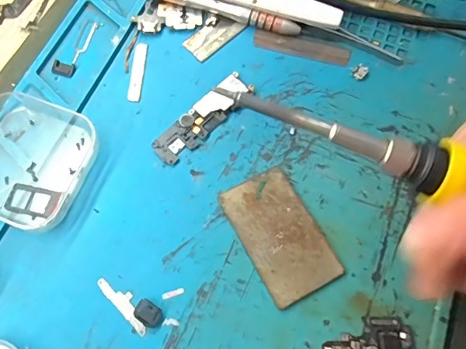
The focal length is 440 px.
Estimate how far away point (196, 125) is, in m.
0.24
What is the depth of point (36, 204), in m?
0.22
